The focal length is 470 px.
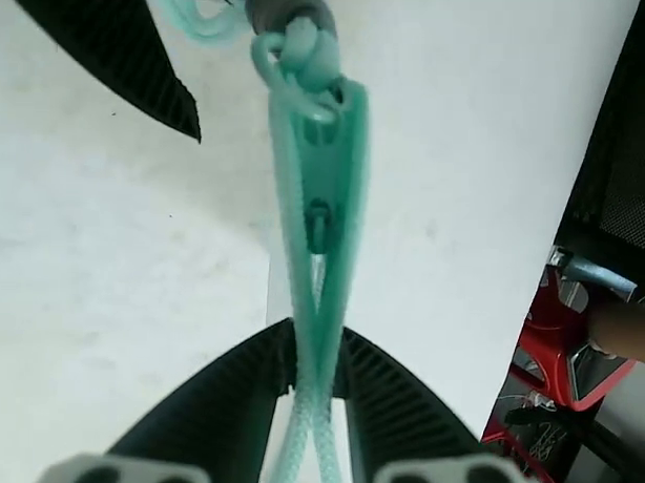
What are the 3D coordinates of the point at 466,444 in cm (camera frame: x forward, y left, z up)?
(8.5, -2.6, -3.7)

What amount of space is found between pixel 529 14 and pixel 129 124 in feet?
0.96

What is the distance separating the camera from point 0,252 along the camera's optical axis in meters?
0.26

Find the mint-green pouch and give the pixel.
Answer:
[318,183]

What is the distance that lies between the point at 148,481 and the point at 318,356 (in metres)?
0.06

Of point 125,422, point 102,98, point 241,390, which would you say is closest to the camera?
point 241,390

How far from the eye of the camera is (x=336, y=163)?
124mm

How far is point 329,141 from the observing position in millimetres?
122

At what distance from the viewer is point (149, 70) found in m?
0.13

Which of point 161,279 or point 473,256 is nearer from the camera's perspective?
point 161,279

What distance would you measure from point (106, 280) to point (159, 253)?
3.4 cm

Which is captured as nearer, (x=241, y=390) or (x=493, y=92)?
(x=241, y=390)

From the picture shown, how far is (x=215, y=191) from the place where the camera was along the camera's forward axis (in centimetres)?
29.6

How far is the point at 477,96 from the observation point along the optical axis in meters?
0.36

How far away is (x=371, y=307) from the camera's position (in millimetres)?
411

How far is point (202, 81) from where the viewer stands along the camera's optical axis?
0.26 metres

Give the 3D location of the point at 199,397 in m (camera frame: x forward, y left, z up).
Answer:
(0.097, 0.025, -0.032)

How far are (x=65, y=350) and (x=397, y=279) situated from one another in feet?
0.84
